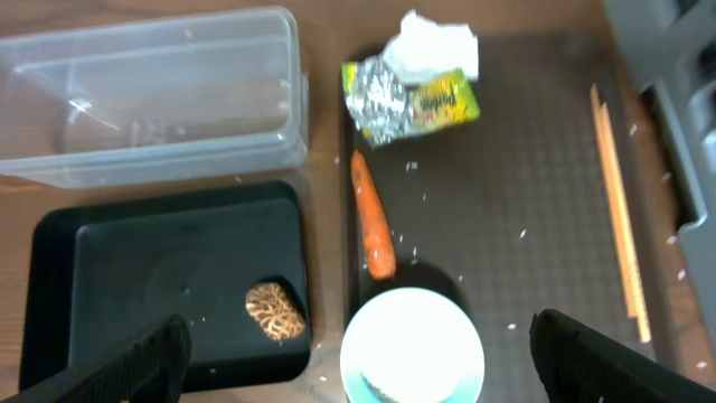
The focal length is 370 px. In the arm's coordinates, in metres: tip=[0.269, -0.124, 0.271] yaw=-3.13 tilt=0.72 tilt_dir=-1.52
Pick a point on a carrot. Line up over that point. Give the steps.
Carrot: pixel (374, 224)
Spot straight below the gripper: (367, 309)
Error right in the image ≈ 0.007 m
Error up in the image ≈ 0.079 m
Image right, in the arm's axes = (cos(yaw), sin(yaw)) = (cos(-3.13), sin(-3.13)) = (-1.000, -0.012)
Image up, in the arm's axes = (-sin(yaw), cos(yaw)) = (0.012, -1.000)
Move = error right × image right + error up × image up = 0.007 × (-1.000, -0.012) + 0.079 × (0.012, -1.000) = (-0.006, -0.079) m
New position = tip + move = (0.269, -0.124) + (-0.006, -0.079) = (0.263, -0.203) m
Distance to move = √((-0.006)² + (-0.079)²) = 0.079 m
Lined up to begin with (within 0.02 m)? 0.079 ≥ 0.02, so no
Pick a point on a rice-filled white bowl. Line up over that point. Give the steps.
Rice-filled white bowl: pixel (411, 347)
Spot straight below the gripper: (367, 309)
Error right in the image ≈ 0.041 m
Error up in the image ≈ -0.034 m
Image right, in the arm's axes = (cos(yaw), sin(yaw)) = (cos(-3.13), sin(-3.13)) = (-1.000, -0.012)
Image up, in the arm's axes = (-sin(yaw), cos(yaw)) = (0.012, -1.000)
Move = error right × image right + error up × image up = 0.041 × (-1.000, -0.012) + (-0.034) × (0.012, -1.000) = (-0.041, 0.034) m
New position = tip + move = (0.269, -0.124) + (-0.041, 0.034) = (0.228, -0.090) m
Distance to move = √((-0.041)² + 0.034²) = 0.053 m
Lined up to begin with (within 0.02 m)? 0.053 ≥ 0.02, so no
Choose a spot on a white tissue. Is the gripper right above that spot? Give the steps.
White tissue: pixel (433, 48)
Spot straight below the gripper: (367, 309)
Error right in the image ≈ 0.071 m
Error up in the image ≈ 0.271 m
Image right, in the arm's axes = (cos(yaw), sin(yaw)) = (cos(-3.13), sin(-3.13)) = (-1.000, -0.012)
Image up, in the arm's axes = (-sin(yaw), cos(yaw)) = (0.012, -1.000)
Move = error right × image right + error up × image up = 0.071 × (-1.000, -0.012) + 0.271 × (0.012, -1.000) = (-0.068, -0.272) m
New position = tip + move = (0.269, -0.124) + (-0.068, -0.272) = (0.201, -0.396) m
Distance to move = √((-0.068)² + (-0.272)²) = 0.280 m
Lined up (within 0.02 m)? 0.280 ≥ 0.02, so no
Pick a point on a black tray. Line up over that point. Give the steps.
Black tray: pixel (140, 261)
Spot straight below the gripper: (367, 309)
Error right in the image ≈ -0.242 m
Error up in the image ≈ 0.045 m
Image right, in the arm's axes = (cos(yaw), sin(yaw)) = (cos(-3.13), sin(-3.13)) = (-1.000, -0.012)
Image up, in the arm's axes = (-sin(yaw), cos(yaw)) = (0.012, -1.000)
Move = error right × image right + error up × image up = -0.242 × (-1.000, -0.012) + 0.045 × (0.012, -1.000) = (0.243, -0.042) m
New position = tip + move = (0.269, -0.124) + (0.243, -0.042) = (0.512, -0.166) m
Distance to move = √(0.243² + (-0.042)²) = 0.247 m
Lined up to begin with (within 0.02 m)? 0.247 ≥ 0.02, so no
